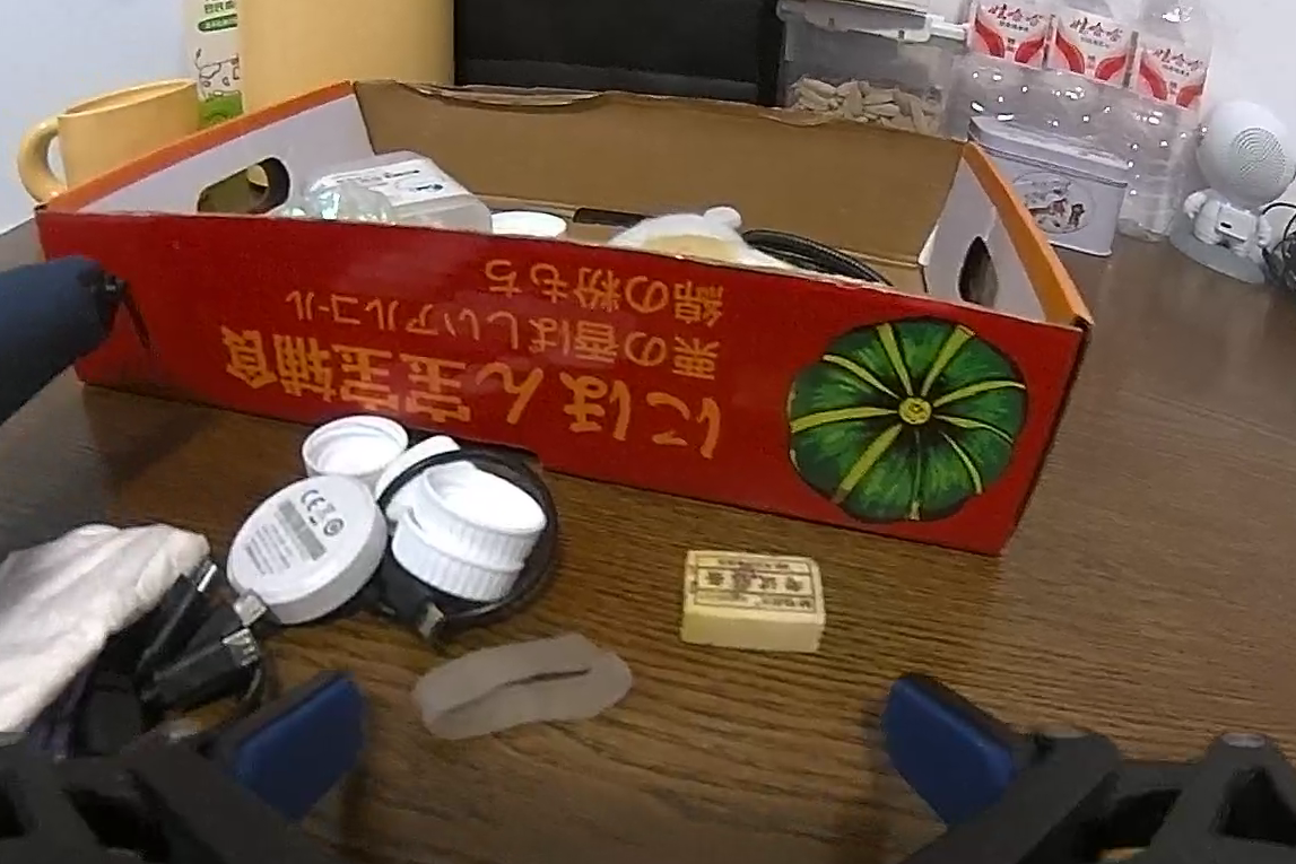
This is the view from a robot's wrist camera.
From the camera's view, does putting your hand on the right side of the small yellow block at (754,599) and pushing move the small yellow block at (754,599) toward the translucent strip?
=> Yes
Which border of the image, left or right, is nearer to the round white charger?
=> Left
Viewed from the camera, which direction does the small yellow block at (754,599) move if it trades places with the round white charger: right or left?
=> Left
